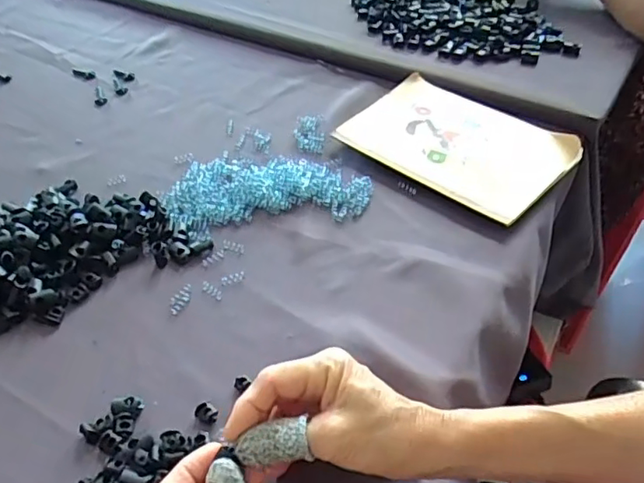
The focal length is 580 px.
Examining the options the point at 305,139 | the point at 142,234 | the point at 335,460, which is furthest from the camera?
the point at 305,139

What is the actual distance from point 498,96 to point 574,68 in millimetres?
108

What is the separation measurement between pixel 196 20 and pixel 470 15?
38.5cm

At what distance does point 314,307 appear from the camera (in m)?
0.458

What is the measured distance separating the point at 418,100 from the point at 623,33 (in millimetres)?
301

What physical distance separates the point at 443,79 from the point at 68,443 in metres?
0.530

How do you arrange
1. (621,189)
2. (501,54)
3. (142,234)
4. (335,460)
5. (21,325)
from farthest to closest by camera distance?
1. (621,189)
2. (501,54)
3. (142,234)
4. (21,325)
5. (335,460)

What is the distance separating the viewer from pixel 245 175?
57.0 cm

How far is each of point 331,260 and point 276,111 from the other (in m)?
0.249

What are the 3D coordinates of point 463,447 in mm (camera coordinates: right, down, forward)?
(79, 114, 321)

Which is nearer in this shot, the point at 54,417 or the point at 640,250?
the point at 54,417

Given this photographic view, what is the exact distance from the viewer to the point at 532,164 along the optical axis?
0.565 meters

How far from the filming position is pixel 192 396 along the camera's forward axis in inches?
16.09

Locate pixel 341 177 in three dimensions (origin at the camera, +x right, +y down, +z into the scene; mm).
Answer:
(19, -63, 566)

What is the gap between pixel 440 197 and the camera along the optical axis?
53.9 centimetres

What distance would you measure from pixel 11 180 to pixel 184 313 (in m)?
0.285

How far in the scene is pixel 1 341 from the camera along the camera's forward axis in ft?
1.492

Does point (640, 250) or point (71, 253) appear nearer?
point (71, 253)

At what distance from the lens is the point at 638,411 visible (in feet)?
1.066

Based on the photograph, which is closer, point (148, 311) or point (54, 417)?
point (54, 417)

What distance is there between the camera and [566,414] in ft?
1.075

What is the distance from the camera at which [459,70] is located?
0.679m

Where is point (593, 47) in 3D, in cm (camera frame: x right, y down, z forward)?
(32.5, -23.2, 69.2)
